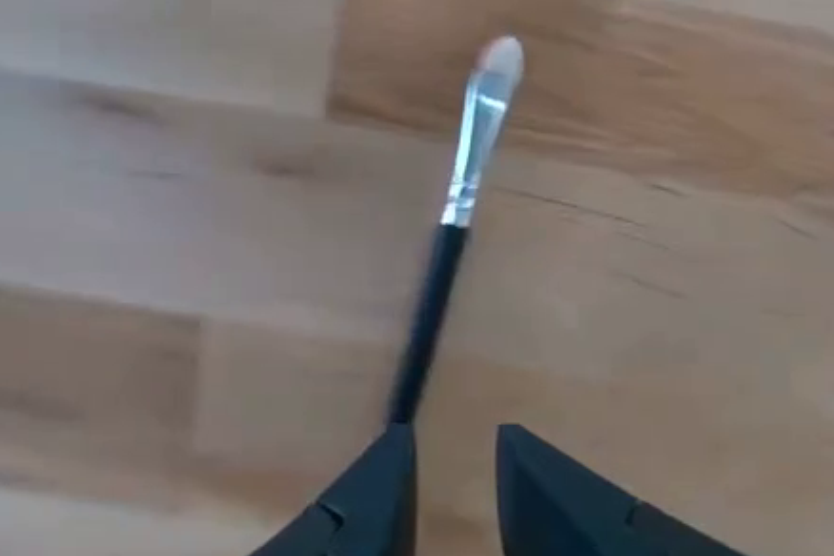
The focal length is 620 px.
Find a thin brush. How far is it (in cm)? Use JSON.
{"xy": [494, 82], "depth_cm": 12.7}
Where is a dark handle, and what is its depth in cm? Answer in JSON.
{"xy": [452, 235], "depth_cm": 12.9}
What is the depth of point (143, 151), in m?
0.128
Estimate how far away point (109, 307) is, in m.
0.131
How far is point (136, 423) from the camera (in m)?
0.134
